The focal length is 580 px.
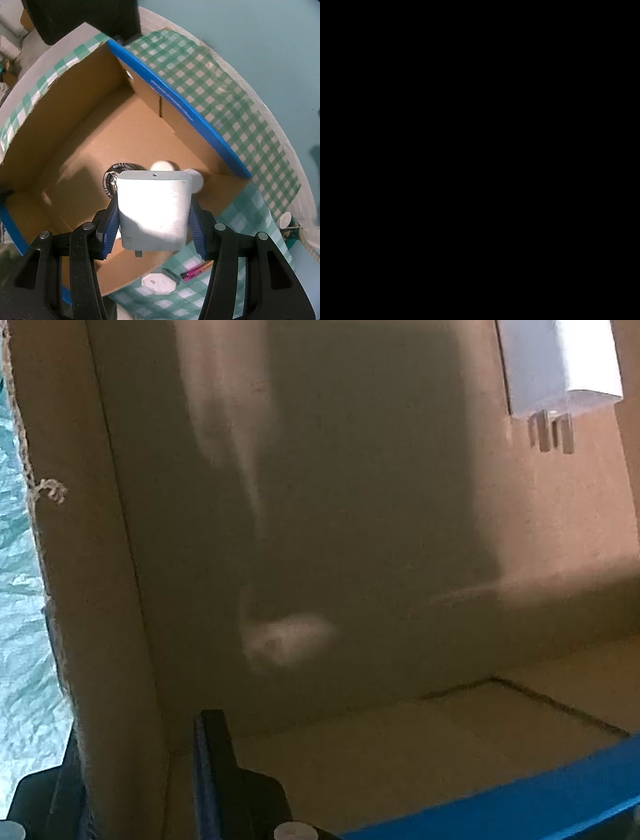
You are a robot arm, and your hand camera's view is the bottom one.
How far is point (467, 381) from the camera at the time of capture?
0.21 m

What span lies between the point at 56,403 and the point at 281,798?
0.09 metres

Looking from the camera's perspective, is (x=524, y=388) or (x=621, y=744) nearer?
(x=621, y=744)

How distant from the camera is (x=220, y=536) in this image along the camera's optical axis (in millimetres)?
191

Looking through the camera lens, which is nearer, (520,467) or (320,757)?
(320,757)

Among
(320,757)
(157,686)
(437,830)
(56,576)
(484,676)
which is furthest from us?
(484,676)

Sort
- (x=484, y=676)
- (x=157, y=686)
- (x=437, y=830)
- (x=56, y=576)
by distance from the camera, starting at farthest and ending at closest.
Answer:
(x=484, y=676) > (x=157, y=686) > (x=437, y=830) > (x=56, y=576)

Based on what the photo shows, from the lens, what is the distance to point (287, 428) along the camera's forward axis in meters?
0.20

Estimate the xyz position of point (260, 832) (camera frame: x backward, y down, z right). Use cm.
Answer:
(-8.4, 3.9, -0.7)

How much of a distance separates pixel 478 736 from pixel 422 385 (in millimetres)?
124

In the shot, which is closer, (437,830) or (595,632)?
(437,830)

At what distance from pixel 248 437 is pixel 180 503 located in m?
0.03

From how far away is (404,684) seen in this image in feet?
0.68

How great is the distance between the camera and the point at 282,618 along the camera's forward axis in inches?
7.75

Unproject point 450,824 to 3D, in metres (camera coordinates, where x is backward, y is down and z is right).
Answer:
(-0.110, 0.049, 0.030)

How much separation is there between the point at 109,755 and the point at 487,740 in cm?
10.7

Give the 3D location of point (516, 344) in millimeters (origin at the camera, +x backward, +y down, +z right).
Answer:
(-201, -87, 81)

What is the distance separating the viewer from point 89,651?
0.10m

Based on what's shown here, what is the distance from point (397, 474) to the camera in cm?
20.5

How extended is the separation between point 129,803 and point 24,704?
4.17 inches

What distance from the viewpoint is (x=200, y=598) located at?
0.623ft

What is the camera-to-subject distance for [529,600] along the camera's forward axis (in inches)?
8.65

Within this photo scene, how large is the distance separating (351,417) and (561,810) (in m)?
0.14
